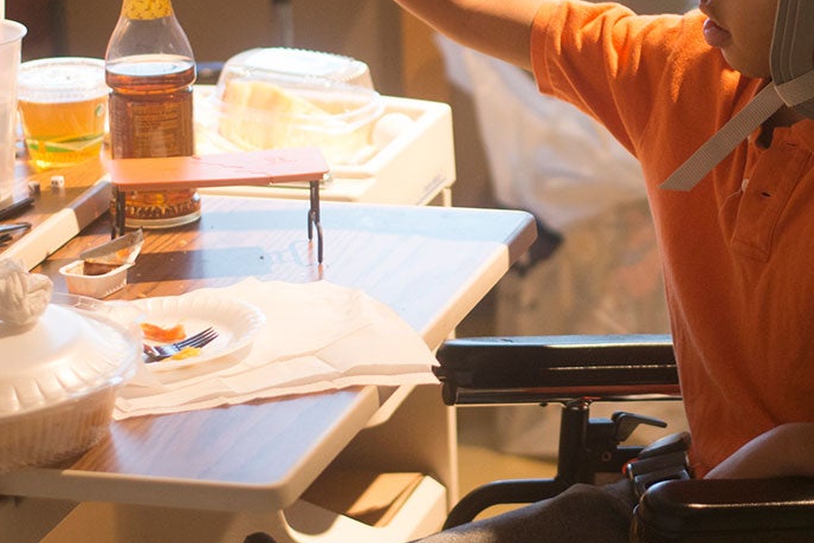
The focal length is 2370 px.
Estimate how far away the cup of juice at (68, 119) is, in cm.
219.3
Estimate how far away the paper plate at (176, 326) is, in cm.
188.0
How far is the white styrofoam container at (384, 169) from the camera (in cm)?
237.3
